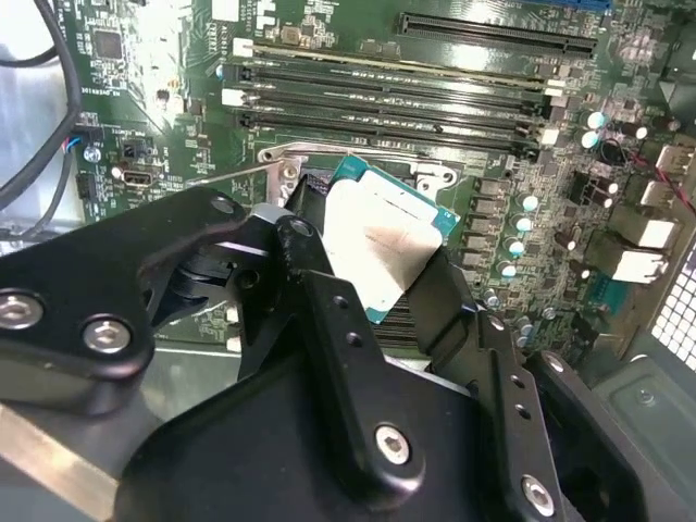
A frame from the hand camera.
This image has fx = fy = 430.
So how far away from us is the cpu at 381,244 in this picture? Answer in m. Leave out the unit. 0.151
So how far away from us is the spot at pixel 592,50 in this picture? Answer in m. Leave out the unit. 0.195
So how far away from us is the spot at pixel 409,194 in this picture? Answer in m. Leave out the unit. 0.145
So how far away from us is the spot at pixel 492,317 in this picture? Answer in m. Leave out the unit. 0.129
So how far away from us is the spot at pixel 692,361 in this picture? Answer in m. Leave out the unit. 0.203
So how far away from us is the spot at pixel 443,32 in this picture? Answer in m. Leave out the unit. 0.195
